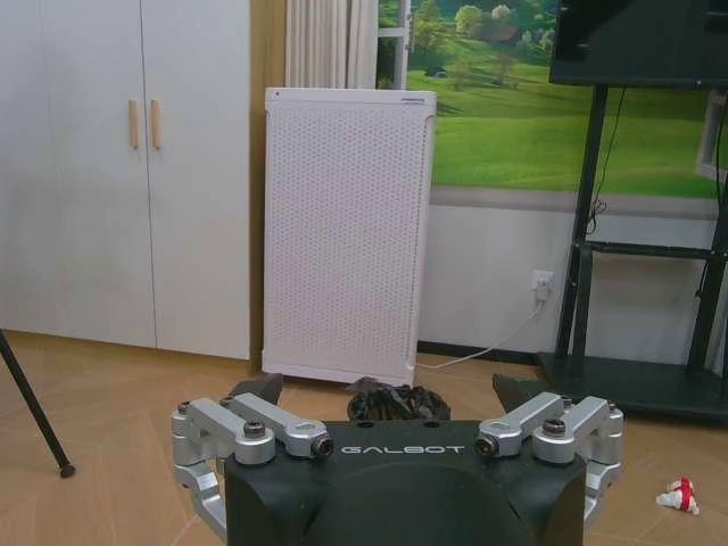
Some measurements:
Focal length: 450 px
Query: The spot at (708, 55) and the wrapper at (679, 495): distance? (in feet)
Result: approximately 4.5 ft
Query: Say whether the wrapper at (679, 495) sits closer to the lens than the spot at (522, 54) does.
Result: yep
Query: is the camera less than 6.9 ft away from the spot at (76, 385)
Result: yep
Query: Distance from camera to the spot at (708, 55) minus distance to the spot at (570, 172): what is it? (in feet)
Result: approximately -1.1 ft
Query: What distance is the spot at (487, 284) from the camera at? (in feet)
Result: approximately 6.5 ft
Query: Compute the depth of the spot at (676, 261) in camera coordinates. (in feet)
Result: approximately 5.9 ft
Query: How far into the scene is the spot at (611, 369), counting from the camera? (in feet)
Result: approximately 5.9 ft
